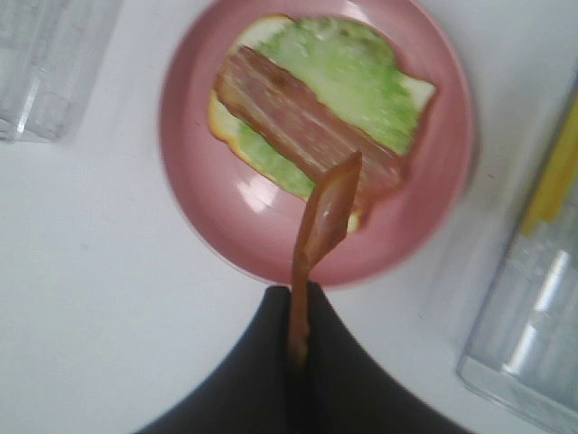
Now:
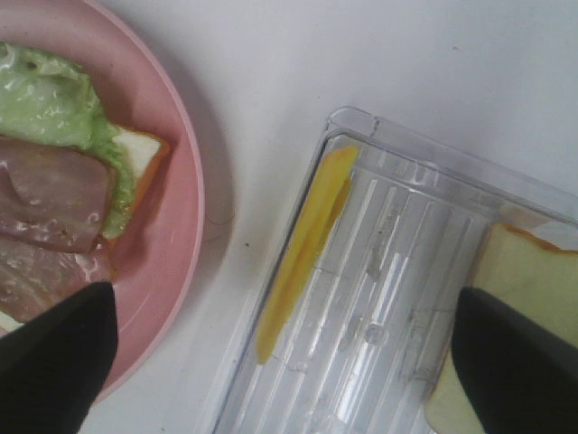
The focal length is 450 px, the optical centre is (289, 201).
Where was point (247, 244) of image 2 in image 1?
[490, 175]
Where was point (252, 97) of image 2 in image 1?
[500, 55]
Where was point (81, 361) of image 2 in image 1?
on the gripper
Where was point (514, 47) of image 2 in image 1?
out of view
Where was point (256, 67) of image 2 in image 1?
[505, 31]
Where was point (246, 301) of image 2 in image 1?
[489, 221]
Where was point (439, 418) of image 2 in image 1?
out of view
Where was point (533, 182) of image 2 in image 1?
out of view
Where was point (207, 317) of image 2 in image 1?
[455, 232]
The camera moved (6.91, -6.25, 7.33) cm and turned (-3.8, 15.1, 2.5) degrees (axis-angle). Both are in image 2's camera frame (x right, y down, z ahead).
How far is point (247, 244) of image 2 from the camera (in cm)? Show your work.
Same point in image 1: (490, 175)
Lens distortion: small
Without the rotation = (490, 175) rotated by (3.8, -15.1, -2.5) degrees = (359, 142)
Shift in x = 359 - 247 = 112 px
Pixels from centre = 359 - 289 = 70 px
Depth = (focal length * move right - pixels from centre * move ahead) / shift = (450 * 6.91 - 70 * 7.33) / 112 = (3109.5 - 513.1) / 112 = 2596.4 / 112 = 23.2 cm
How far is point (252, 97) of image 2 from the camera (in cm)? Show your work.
Same point in image 1: (500, 55)
Lens distortion: small
Without the rotation = (500, 55) rotated by (3.8, -15.1, -2.5) degrees = (365, 28)
Shift in x = 365 - 252 = 113 px
Pixels from centre = 365 - 289 = 76 px
Depth = (focal length * move right - pixels from centre * move ahead) / shift = (450 * 6.91 - 76 * 7.33) / 113 = (3109.5 - 557.08) / 113 = 2552.42 / 113 = 22.6 cm
